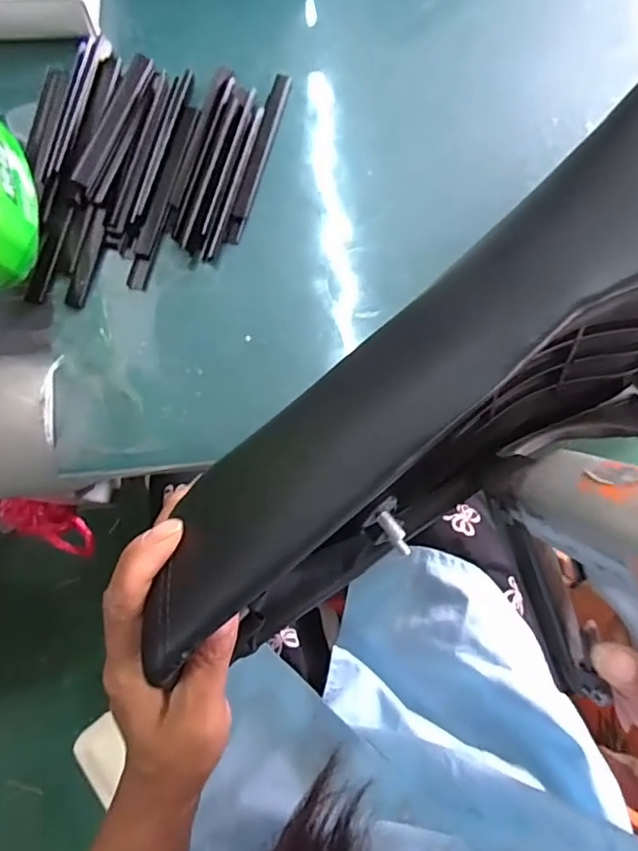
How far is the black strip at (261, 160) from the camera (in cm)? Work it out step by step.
Opposite edges: (284, 75), (230, 245)
Actual size ≈ 11.8 cm
Apparent size = √((284 - 230)² + (245 - 75)²) = 178 px
Focal length ≈ 550 px
Depth = focal length · actual size / apparent size = 550 · 11.8 / 178 = 36.5 cm
